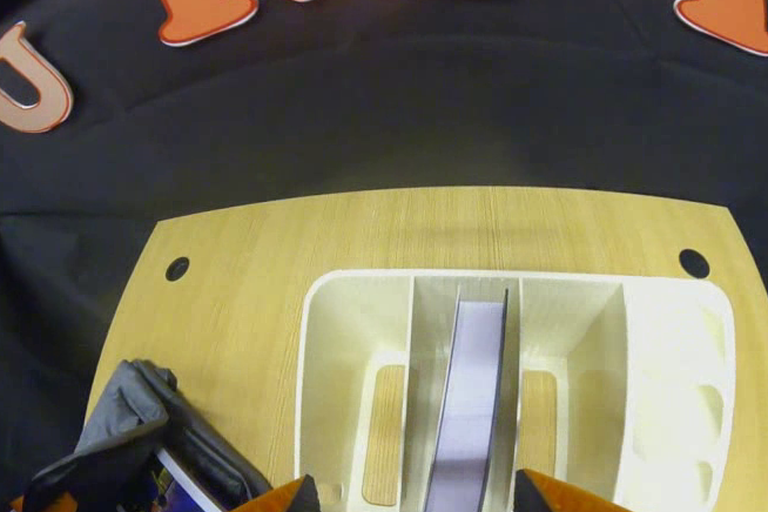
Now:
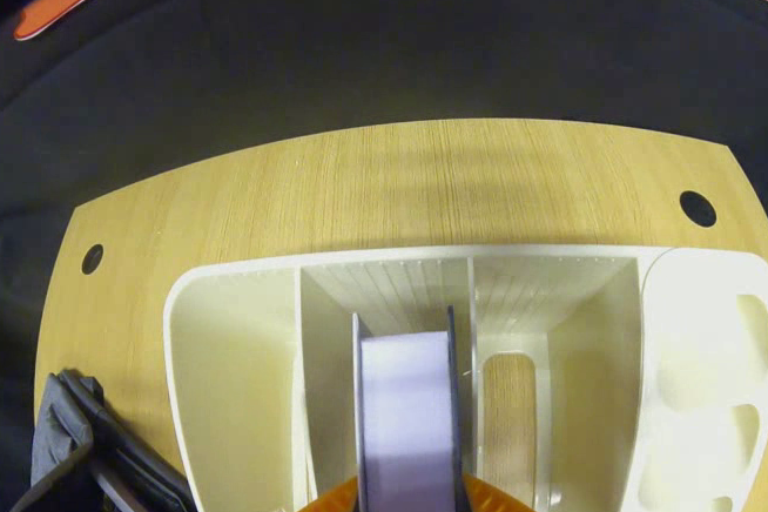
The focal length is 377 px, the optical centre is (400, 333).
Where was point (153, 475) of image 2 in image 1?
[219, 455]
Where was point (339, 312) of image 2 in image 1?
[428, 319]
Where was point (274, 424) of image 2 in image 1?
[349, 408]
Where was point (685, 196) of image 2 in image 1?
[683, 253]
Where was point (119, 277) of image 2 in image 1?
[205, 287]
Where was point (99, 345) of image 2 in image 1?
[176, 344]
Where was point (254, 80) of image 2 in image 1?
[351, 139]
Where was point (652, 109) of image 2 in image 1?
[659, 177]
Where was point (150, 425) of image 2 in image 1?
[222, 414]
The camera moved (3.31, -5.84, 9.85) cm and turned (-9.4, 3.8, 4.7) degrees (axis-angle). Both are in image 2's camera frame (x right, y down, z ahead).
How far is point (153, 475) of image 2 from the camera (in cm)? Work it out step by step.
Match in image 1: (219, 455)
Lens distortion: too large to triangulate
Estimated depth ≈ 34.1 cm
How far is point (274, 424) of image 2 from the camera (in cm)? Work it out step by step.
Match in image 1: (349, 408)
Lens distortion: too large to triangulate
Estimated depth ≈ 30.8 cm
